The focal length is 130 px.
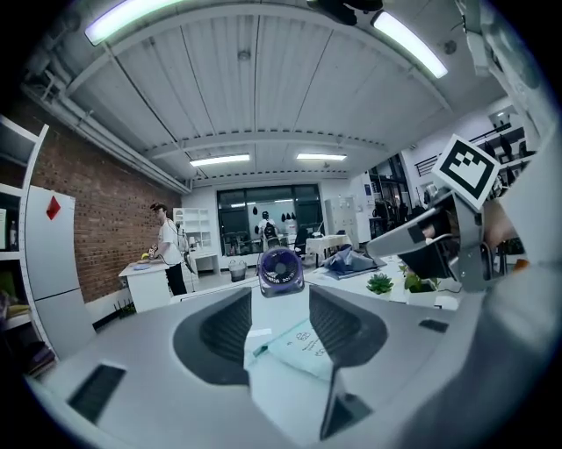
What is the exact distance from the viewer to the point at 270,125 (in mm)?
2042

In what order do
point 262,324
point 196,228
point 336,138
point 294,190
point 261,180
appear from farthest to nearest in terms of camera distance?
point 294,190
point 261,180
point 196,228
point 336,138
point 262,324

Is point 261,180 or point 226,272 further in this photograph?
point 261,180

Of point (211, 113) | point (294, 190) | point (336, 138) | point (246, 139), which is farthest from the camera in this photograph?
point (294, 190)

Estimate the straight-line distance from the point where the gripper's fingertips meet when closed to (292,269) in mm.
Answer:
395

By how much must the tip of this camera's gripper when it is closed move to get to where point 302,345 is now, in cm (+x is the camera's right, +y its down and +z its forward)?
(3.5, 19.8, 10.5)

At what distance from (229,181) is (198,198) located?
107.0 centimetres

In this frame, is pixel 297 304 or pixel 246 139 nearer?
pixel 297 304

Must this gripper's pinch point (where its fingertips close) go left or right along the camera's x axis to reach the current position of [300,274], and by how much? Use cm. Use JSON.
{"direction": "right", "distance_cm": 6.6}

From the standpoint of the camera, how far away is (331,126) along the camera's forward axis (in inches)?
84.31

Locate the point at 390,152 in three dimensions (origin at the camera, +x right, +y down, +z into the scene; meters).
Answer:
(3.006, -1.988, 2.804)

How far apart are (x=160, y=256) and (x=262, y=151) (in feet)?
9.306

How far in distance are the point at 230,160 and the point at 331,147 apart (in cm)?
238.3

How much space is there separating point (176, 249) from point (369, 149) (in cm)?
438.6

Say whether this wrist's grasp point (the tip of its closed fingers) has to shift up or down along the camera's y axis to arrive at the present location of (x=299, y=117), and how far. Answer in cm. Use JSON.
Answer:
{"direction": "up", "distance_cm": 186.8}

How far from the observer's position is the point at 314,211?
4479 millimetres

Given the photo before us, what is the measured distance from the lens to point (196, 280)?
2.382m

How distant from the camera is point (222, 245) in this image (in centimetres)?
383.4

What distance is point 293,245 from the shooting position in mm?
3549

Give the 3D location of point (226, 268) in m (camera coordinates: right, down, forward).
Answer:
(-1.554, 1.288, 3.506)

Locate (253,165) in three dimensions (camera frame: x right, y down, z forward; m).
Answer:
(-0.774, -1.594, 3.404)

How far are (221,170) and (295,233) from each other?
2787 millimetres

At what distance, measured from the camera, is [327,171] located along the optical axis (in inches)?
173.96

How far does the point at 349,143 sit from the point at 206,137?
2.909 meters

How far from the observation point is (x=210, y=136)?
196.5 cm

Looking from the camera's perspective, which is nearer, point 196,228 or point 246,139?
point 246,139

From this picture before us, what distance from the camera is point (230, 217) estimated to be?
3.980m
